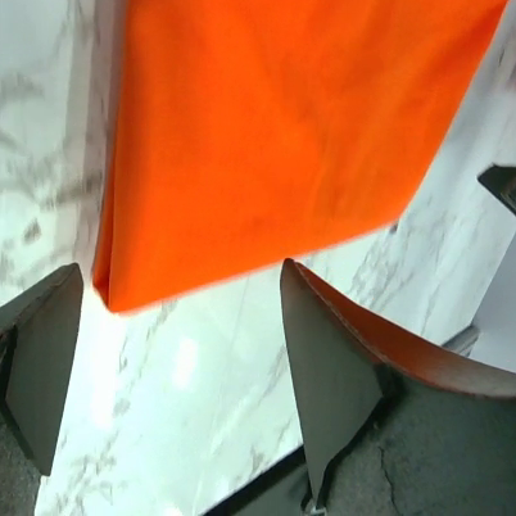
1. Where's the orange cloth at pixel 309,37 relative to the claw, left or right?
right
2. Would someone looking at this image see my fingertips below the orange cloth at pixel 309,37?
yes
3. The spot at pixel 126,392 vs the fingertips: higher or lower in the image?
lower
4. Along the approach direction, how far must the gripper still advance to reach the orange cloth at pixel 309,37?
approx. 4.1 inches
